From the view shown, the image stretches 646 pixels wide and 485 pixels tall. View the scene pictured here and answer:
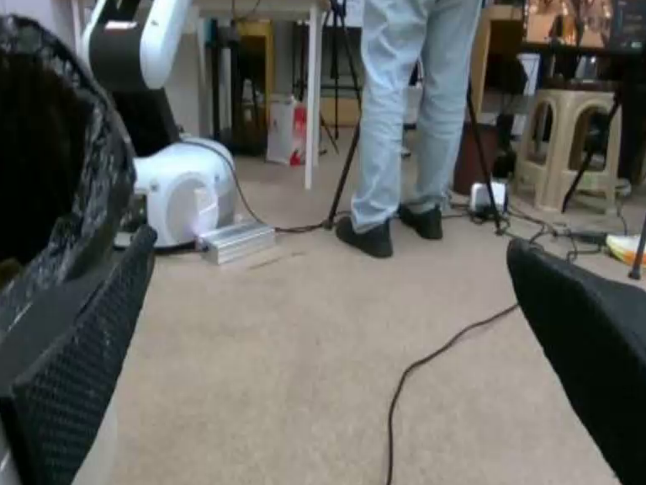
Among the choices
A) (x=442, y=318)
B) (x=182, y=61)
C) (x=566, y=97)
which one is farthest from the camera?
(x=182, y=61)

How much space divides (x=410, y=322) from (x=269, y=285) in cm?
38.5

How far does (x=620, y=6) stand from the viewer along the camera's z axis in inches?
72.19

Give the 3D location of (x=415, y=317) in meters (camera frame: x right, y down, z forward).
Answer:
(0.227, 0.140, 1.016)

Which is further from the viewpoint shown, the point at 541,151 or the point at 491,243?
the point at 541,151

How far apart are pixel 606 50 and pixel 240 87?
2.21 meters

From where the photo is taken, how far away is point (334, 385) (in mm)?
789

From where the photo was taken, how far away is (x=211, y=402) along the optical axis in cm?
72.9

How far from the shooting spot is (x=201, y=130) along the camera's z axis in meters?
2.56

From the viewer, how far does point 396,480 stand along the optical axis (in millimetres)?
613

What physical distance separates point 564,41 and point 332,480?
1.71 meters

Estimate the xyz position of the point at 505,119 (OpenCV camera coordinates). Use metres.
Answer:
(1.201, -0.603, 2.770)

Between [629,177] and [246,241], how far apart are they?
190.1 cm

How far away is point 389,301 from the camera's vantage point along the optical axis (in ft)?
3.56

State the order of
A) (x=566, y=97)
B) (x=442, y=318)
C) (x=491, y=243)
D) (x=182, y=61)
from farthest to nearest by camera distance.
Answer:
(x=182, y=61)
(x=566, y=97)
(x=491, y=243)
(x=442, y=318)

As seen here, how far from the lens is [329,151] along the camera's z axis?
273.0cm

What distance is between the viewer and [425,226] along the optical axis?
1.49 meters

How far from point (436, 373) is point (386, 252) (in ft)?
1.70

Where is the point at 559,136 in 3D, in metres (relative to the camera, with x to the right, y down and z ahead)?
(0.979, -0.327, 1.749)

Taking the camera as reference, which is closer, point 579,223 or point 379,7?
point 379,7

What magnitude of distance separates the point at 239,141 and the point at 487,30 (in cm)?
149.7

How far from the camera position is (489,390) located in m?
0.80

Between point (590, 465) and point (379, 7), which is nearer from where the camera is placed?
point (590, 465)
